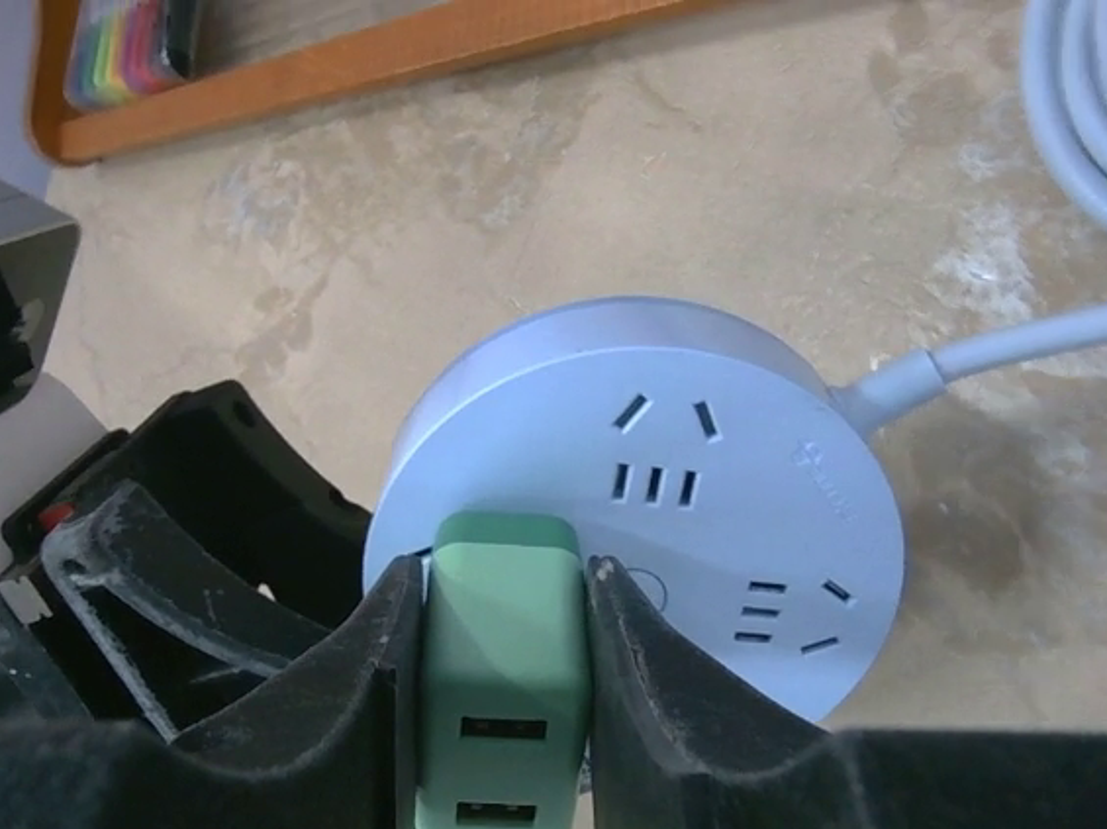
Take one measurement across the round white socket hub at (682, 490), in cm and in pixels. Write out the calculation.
Actual span ≈ 9.4 cm
Edge pixels: (413, 409), (901, 556)
Apparent span = √((901 − 413)² + (556 − 409)²) = 510 px
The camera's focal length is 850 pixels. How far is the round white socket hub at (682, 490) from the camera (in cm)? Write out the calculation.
Depth = focal length × actual span ÷ apparent span = 850 × 9.4 ÷ 510 = 15.7 cm
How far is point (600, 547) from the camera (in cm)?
16.0
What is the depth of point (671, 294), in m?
0.254
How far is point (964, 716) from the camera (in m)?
0.199
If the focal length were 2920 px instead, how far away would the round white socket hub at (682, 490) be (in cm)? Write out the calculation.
Depth = focal length × actual span ÷ apparent span = 2920 × 9.4 ÷ 510 = 53.8 cm
